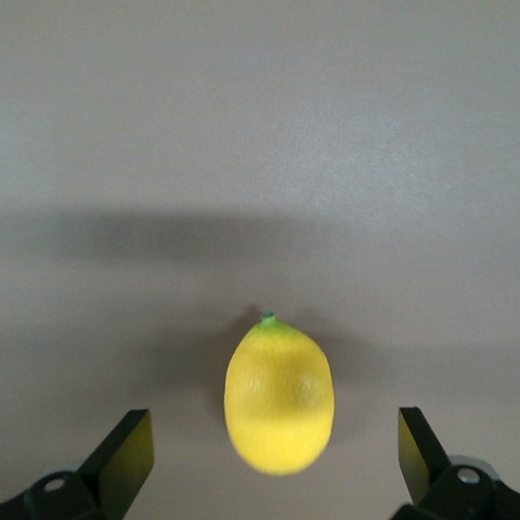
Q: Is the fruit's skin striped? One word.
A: No
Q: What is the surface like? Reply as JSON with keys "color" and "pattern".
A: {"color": "grey", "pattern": "plain"}
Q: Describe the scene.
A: A yellow lemon with a green tip rests on a plain grey surface, with soft shadows around it. Two dark gripper fingers with yellowish inner faces reach in from the bottom left and bottom right corners.
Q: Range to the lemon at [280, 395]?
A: 203 millimeters.
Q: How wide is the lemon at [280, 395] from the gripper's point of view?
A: 57 millimeters.
